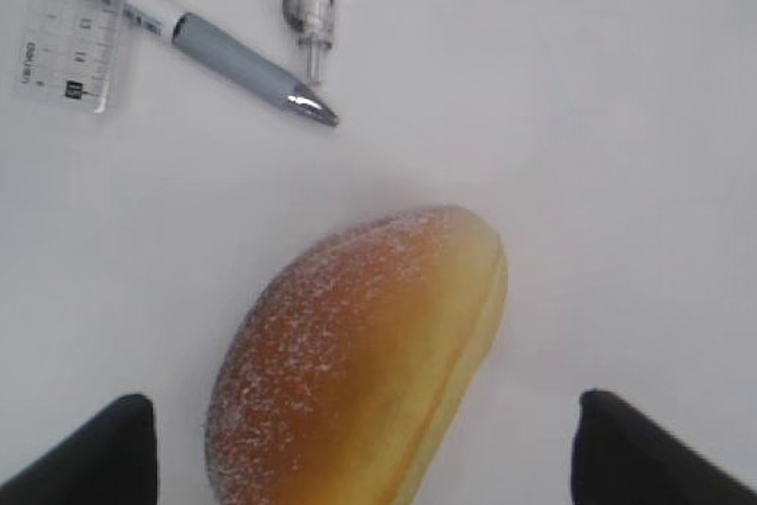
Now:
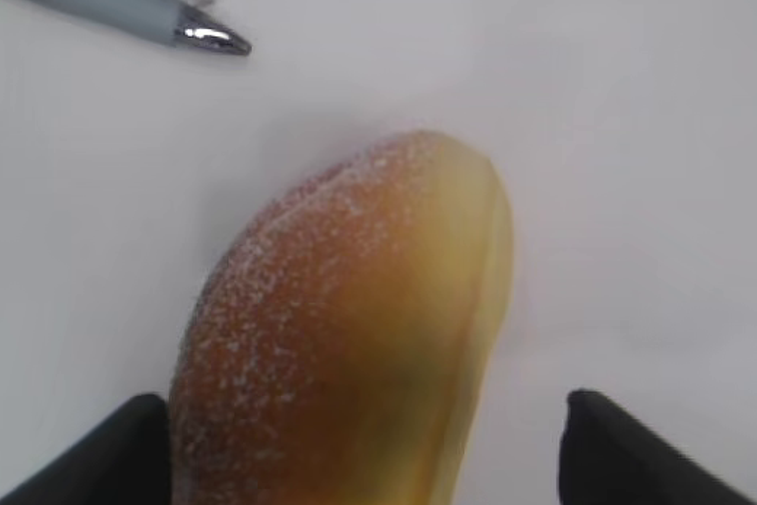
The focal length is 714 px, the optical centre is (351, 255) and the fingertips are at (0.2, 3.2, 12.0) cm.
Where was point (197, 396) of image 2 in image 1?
[261, 353]
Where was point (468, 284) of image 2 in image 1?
[468, 317]
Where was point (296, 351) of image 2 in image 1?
[337, 336]
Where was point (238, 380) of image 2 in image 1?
[291, 348]
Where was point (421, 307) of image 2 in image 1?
[432, 325]
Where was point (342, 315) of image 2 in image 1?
[374, 317]
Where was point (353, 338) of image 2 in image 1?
[380, 335]
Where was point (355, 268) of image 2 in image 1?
[391, 286]
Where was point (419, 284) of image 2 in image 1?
[434, 308]
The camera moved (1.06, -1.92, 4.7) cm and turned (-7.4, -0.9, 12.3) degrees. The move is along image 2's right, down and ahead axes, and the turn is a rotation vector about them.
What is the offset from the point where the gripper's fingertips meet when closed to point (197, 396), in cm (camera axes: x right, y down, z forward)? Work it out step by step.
Match in image 1: (261, 353)
Lens distortion: small
Corrected for the turn = (261, 353) rotated by (7.4, 0.9, -12.3) degrees = (286, 276)
Shift in y = 276 - 396 = -120 px
Pixels from centre = 276 - 255 = 21 px
Depth = (focal length * move down - pixels from centre * move ahead) / shift = (714 * (-1.92) - 21 * 4.7) / (-120) = (-1370.88 - 98.7) / (-120) = -1469.58 / (-120) = 12.2 cm
Right of the camera = (x - centre x) * depth / focal length = (197 - 351) * 12.2 / 714 = -2.6 cm
Down from the camera = (y - centre y) * depth / focal length = (396 - 255) * 12.2 / 714 = 2.4 cm
From the fingertips = (right, down, depth) - fingertips = (-2.6, 2.4, 12.2) - (0.2, 3.2, 12.0) = (-2.8, -0.8, 0.2) cm
Between the fingers? maybe
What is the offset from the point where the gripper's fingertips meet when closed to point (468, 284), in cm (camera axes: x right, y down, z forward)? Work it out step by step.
Match in image 1: (468, 317)
Lens distortion: small
Corrected for the turn = (468, 317) rotated by (7.4, 0.9, -12.3) degrees = (480, 198)
Shift in y = 198 - 284 = -86 px
Pixels from centre = 198 - 255 = -57 px
Depth = (focal length * move down - pixels from centre * move ahead) / shift = (714 * (-1.92) - (-57) * 4.7) / (-86) = (-1370.88 - (-267.9)) / (-86) = -1102.98 / (-86) = 12.8 cm
Right of the camera = (x - centre x) * depth / focal length = (468 - 351) * 12.8 / 714 = 2.1 cm
Down from the camera = (y - centre y) * depth / focal length = (284 - 255) * 12.8 / 714 = 0.5 cm
From the fingertips = (right, down, depth) - fingertips = (2.1, 0.5, 12.8) - (0.2, 3.2, 12.0) = (1.9, -2.7, 0.8) cm
Between the fingers? no
